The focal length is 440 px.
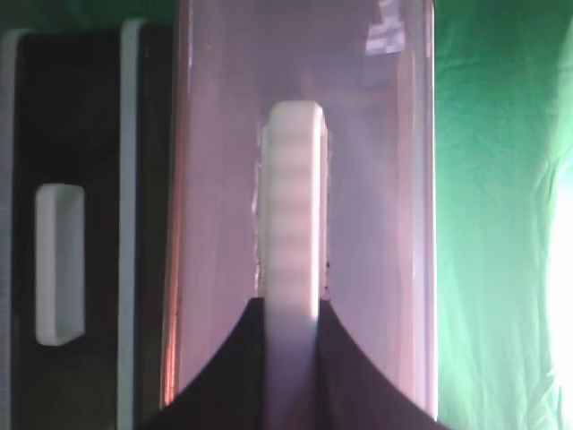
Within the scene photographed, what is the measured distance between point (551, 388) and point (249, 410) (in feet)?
1.565

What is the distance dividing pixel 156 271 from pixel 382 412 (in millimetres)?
336

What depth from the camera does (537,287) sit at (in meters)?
0.438

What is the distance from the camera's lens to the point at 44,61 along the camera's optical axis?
0.384 metres

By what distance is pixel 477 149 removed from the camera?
1.494ft

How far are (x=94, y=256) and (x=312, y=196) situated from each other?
31.9 centimetres

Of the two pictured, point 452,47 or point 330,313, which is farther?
point 452,47

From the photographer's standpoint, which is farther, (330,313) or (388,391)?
(330,313)

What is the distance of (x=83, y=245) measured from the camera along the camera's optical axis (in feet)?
1.209

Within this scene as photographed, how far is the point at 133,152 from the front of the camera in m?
0.375

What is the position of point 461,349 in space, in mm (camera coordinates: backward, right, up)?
(-452, 176, -154)

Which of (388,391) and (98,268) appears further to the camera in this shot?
(98,268)

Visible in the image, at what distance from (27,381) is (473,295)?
41.2 cm

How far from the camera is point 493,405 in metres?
0.447

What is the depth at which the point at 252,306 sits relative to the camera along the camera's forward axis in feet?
0.354

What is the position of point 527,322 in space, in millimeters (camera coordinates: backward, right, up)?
(-439, 237, -122)

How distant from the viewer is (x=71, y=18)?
0.425 meters

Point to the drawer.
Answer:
[215,179]
